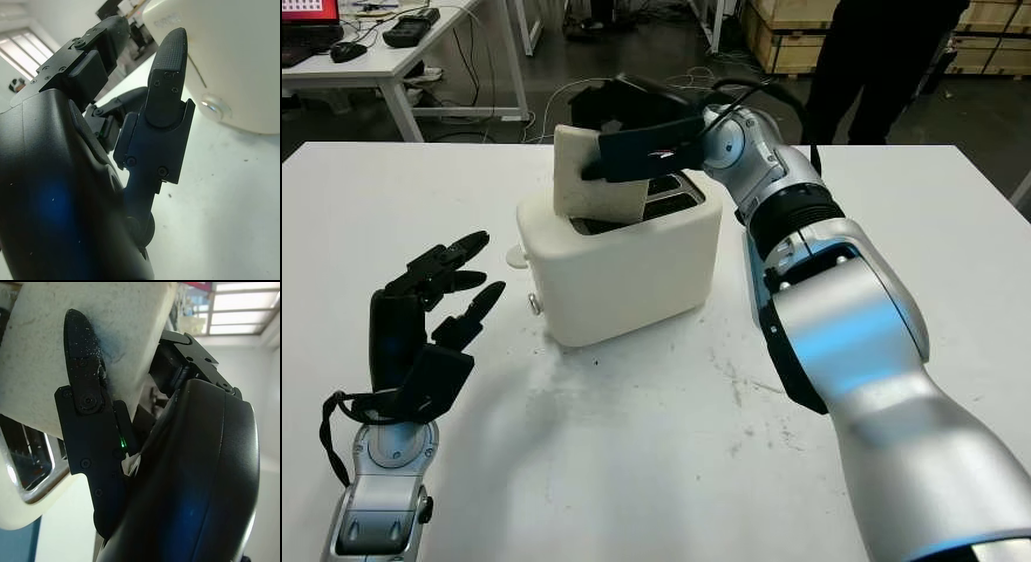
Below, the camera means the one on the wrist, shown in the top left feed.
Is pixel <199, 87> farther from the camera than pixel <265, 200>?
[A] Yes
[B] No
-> [A] Yes
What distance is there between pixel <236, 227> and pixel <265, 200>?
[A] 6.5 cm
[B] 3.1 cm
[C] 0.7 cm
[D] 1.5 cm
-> [B] 3.1 cm
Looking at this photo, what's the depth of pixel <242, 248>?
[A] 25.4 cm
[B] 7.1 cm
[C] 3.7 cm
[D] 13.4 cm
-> [D] 13.4 cm
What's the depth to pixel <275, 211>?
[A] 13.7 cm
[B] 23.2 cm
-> [A] 13.7 cm
